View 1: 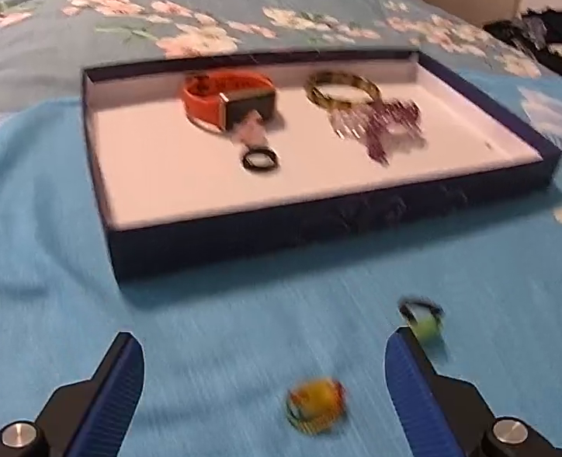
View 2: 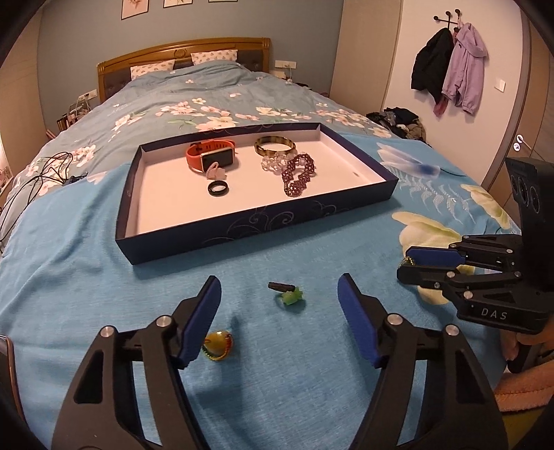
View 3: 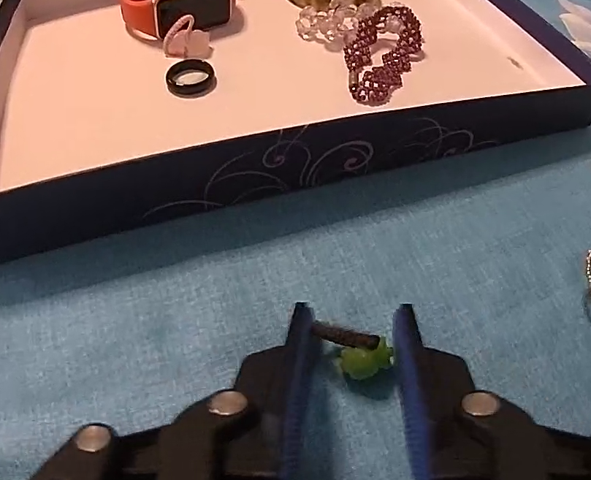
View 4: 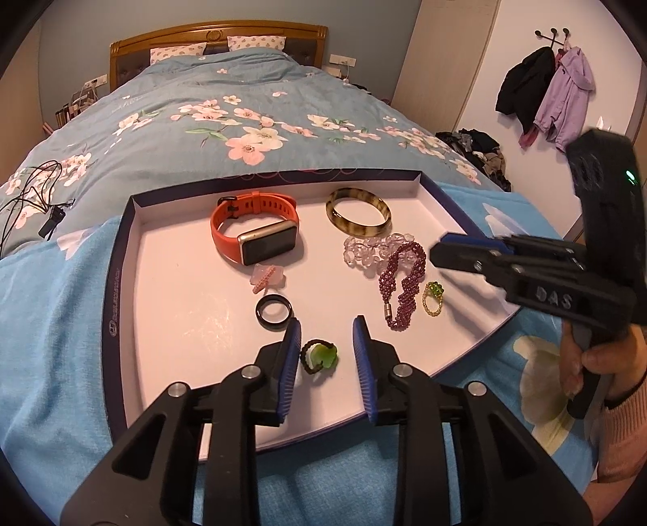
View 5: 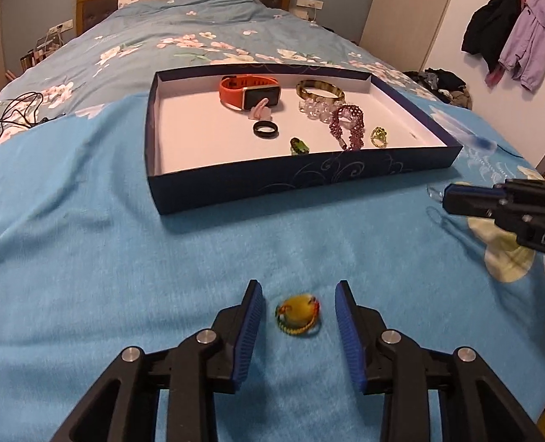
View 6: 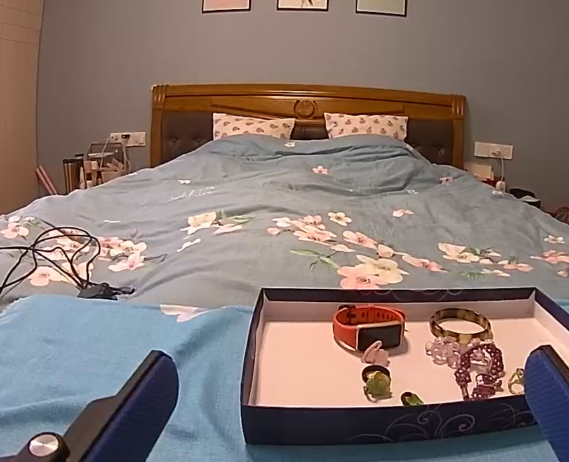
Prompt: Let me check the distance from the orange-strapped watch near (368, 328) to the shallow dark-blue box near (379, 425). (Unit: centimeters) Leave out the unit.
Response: 11.7

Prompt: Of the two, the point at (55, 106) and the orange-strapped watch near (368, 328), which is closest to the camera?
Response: orange-strapped watch near (368, 328)

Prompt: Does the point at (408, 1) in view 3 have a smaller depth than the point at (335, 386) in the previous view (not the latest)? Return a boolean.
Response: false

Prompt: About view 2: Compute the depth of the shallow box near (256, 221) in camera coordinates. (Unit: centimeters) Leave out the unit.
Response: 17.4

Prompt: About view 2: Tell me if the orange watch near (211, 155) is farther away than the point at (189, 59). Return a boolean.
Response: false

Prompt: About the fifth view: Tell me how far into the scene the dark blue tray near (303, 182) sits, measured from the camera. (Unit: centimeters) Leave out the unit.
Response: 17.7

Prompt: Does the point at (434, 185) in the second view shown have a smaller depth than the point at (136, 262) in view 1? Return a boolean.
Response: false

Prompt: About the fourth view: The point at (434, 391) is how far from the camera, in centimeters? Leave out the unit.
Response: 6.5

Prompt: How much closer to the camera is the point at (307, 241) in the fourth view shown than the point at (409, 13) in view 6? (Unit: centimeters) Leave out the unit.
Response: 199.1

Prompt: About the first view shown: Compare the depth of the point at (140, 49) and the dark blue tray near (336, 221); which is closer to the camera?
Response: dark blue tray near (336, 221)

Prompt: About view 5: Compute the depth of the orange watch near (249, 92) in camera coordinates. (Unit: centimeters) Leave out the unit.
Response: 22.5

